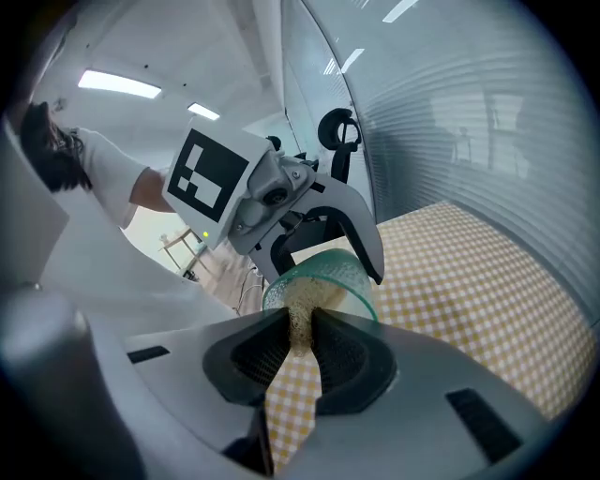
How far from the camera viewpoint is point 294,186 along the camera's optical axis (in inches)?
4.04

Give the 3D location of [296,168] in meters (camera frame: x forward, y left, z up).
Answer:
(0.100, 0.003, 0.054)

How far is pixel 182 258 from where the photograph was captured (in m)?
2.50

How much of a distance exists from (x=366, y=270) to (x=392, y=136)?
26.77 inches

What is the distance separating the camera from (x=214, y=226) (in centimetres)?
9.7

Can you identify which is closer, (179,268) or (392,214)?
(392,214)

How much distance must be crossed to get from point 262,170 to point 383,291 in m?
0.25

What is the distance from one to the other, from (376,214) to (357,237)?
0.96 m

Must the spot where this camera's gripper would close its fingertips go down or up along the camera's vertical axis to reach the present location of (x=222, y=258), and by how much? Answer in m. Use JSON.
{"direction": "down", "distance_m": 0.271}

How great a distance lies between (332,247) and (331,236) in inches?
13.29

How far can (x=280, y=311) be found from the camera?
0.316 feet

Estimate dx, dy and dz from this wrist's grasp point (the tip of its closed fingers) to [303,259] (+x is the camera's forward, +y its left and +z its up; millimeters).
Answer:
(265, -14, 1)

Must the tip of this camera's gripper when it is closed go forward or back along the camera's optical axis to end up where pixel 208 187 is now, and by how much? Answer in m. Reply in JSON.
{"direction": "back", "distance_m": 0.020}

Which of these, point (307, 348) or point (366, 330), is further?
point (307, 348)

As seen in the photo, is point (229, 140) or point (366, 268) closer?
point (229, 140)

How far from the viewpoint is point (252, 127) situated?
9.859 ft

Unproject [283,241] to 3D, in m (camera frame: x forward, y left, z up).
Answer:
(0.129, 0.016, -0.002)

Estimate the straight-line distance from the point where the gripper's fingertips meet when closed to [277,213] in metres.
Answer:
0.08

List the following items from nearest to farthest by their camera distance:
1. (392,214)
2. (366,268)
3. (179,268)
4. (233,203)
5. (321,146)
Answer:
(233,203) → (366,268) → (392,214) → (321,146) → (179,268)

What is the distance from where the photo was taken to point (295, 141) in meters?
3.12

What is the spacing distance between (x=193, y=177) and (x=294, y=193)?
0.250 ft

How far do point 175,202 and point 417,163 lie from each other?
26.89 inches

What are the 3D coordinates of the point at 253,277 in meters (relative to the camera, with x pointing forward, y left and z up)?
(1.526, 0.532, -0.436)

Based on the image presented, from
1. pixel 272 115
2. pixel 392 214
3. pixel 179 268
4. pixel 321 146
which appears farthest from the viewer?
pixel 272 115

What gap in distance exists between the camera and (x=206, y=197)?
3.49 inches

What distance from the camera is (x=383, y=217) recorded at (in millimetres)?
845

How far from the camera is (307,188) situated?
0.11 m
